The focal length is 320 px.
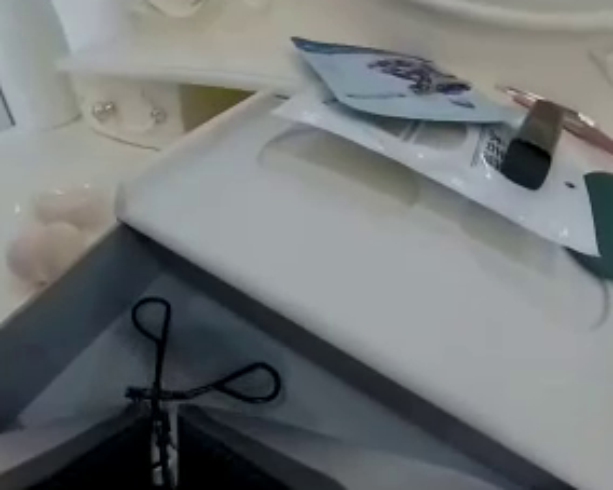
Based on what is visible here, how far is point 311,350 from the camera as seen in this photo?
0.154 m

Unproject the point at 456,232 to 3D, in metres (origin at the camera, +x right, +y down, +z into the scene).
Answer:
(0.066, -0.006, 0.152)

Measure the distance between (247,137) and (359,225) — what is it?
8.3 cm

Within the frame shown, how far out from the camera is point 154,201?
130 millimetres

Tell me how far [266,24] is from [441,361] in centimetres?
32.3

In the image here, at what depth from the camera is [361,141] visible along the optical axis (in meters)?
0.151

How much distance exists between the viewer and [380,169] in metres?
0.177

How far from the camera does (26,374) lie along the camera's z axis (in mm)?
103

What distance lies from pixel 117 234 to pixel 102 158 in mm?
204

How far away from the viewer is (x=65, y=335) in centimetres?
11.9

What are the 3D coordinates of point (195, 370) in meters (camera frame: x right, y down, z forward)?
(-0.049, 0.061, 0.143)

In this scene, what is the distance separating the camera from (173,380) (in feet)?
0.449

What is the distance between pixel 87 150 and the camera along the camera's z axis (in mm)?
284

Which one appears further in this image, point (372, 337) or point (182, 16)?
point (182, 16)

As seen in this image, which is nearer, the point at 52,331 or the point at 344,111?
the point at 52,331

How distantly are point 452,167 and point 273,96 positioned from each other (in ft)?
0.401

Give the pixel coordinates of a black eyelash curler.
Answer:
[152, 393]

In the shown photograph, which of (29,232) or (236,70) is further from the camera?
(236,70)
